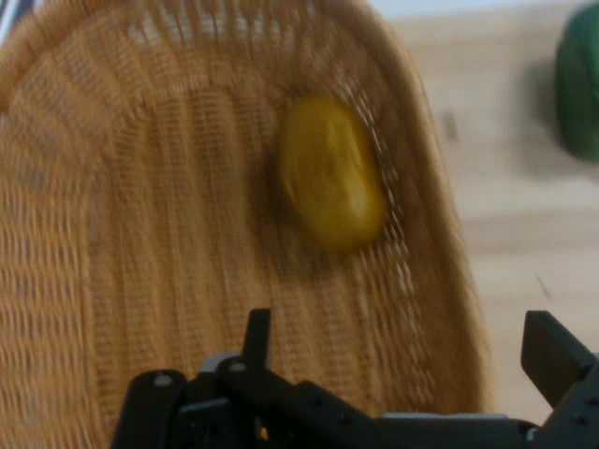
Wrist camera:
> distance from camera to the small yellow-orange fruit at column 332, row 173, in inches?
11.6 in
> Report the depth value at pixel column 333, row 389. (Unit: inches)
12.9 in
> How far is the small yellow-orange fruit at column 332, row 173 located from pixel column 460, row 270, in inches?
3.2 in
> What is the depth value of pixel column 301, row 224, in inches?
12.1 in
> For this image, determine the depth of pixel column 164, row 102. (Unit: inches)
15.0 in
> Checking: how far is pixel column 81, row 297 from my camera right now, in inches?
13.7 in
